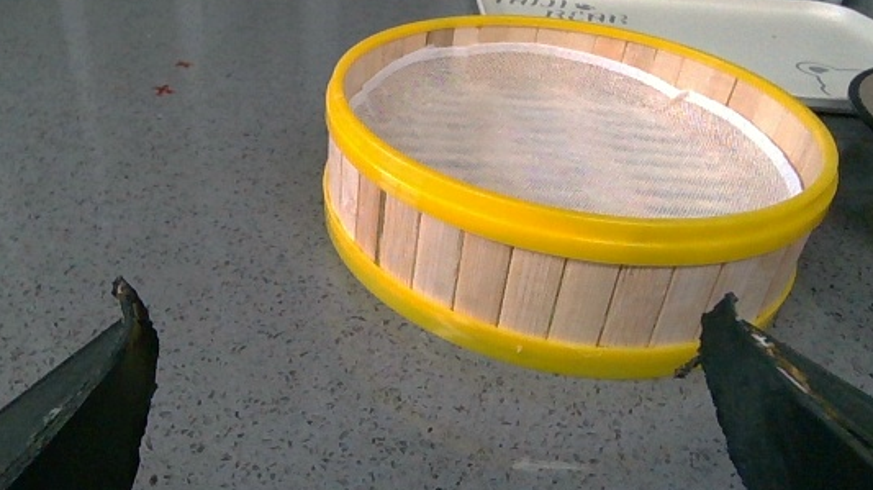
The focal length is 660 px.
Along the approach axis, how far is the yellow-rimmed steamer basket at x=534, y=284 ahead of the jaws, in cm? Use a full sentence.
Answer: In the gripper's forward direction, the gap from the tips to the yellow-rimmed steamer basket at x=534, y=284 measures 9.8 cm.
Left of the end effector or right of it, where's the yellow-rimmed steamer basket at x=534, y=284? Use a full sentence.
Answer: To reach the yellow-rimmed steamer basket at x=534, y=284, the hand has to go right.
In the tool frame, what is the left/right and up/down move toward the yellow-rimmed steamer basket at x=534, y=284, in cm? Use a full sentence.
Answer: Aligning the claw with the yellow-rimmed steamer basket at x=534, y=284 in the gripper frame takes 4.8 cm right and 6.6 cm down.
